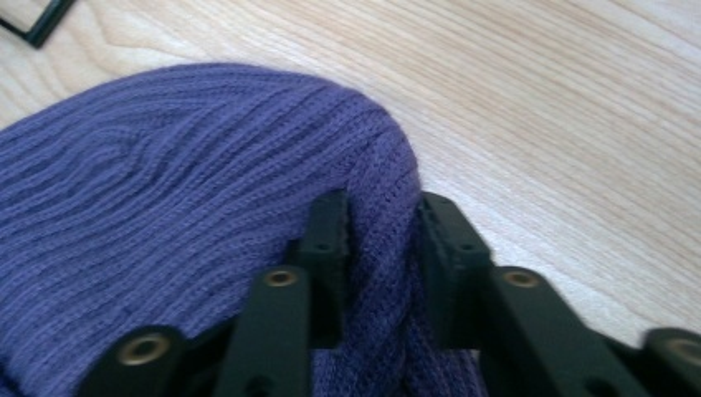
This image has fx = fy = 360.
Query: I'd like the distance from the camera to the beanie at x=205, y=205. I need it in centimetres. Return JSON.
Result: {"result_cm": 9.8}
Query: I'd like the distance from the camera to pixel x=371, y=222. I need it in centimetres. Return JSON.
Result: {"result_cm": 9.2}
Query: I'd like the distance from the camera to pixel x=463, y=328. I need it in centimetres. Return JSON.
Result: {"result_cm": 7.5}
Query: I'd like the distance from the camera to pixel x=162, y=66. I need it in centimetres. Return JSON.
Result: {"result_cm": 13.6}
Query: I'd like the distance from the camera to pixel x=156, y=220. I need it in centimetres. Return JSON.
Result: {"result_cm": 10.0}
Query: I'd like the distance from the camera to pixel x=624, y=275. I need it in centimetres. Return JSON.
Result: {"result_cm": 10.2}
